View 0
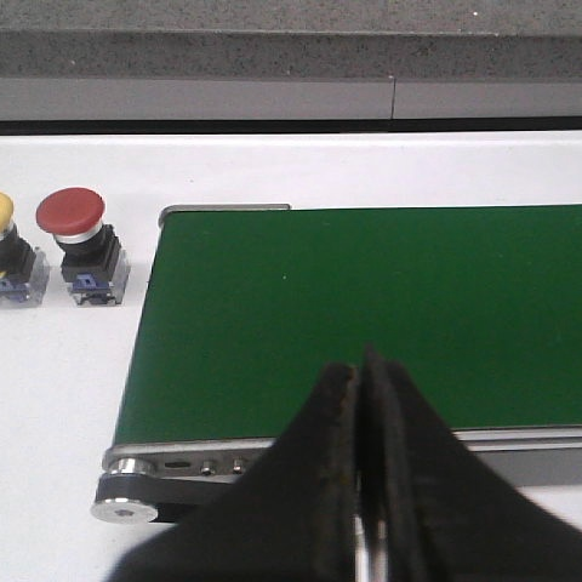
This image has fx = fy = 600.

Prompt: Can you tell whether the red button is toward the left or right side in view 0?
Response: left

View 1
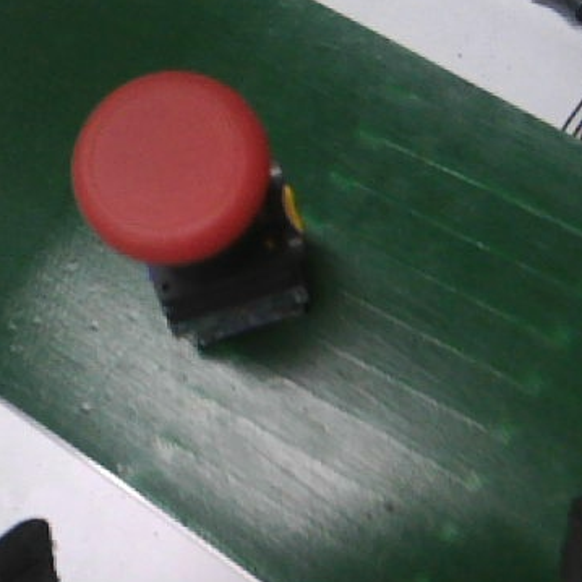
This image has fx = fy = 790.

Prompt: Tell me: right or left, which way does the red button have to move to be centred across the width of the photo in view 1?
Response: right

